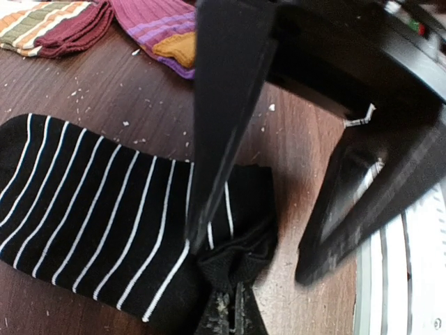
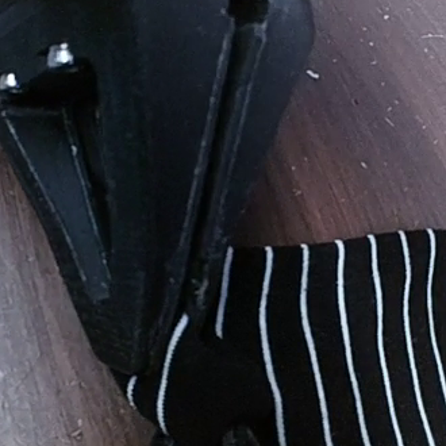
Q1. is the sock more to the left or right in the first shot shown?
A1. Left.

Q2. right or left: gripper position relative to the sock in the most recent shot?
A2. Left.

